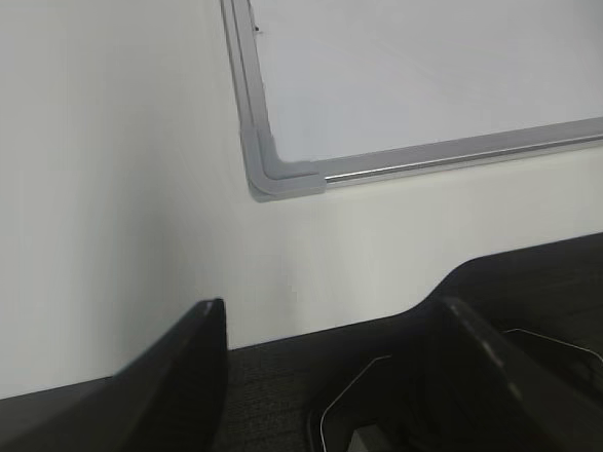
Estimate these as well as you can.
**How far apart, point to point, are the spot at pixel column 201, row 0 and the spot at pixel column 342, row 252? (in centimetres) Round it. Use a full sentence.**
The real-world distance between the spot at pixel column 201, row 0 and the spot at pixel column 342, row 252 is approximately 20 cm.

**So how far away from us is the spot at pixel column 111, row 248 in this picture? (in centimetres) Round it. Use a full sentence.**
The distance from the camera to the spot at pixel column 111, row 248 is 31 cm.

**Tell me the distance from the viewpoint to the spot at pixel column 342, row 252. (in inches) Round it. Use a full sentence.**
The spot at pixel column 342, row 252 sits 13 in from the camera.

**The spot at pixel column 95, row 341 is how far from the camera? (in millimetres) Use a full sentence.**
The spot at pixel column 95, row 341 sits 303 mm from the camera.

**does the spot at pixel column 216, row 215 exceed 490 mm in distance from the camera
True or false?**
False

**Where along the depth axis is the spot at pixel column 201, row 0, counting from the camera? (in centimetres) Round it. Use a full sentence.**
Measured from the camera, the spot at pixel column 201, row 0 is 34 cm away.

